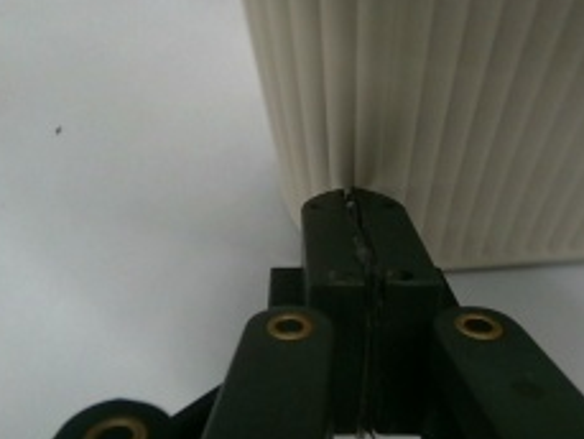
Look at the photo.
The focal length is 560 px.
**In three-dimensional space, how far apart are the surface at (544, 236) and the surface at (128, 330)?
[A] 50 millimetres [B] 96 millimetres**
[B]

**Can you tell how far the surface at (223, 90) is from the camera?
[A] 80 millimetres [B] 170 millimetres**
[B]

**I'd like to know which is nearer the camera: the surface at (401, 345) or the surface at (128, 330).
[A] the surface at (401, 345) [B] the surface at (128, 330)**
[A]

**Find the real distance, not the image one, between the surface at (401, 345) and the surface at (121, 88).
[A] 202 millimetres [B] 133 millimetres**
[B]

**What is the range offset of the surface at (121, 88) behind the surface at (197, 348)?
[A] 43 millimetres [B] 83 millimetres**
[A]

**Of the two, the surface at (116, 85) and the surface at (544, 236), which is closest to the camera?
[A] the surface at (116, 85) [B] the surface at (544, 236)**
[B]

